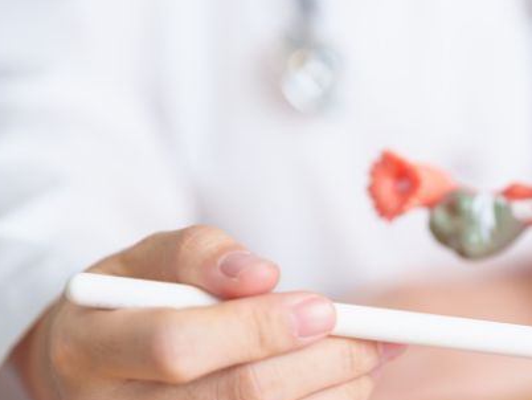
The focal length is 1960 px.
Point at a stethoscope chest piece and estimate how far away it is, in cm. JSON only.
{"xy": [307, 72], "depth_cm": 74.3}
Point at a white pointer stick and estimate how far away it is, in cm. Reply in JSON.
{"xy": [385, 326], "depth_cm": 50.7}
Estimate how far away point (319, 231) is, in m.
0.798
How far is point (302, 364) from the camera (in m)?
0.511
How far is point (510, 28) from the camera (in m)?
0.779
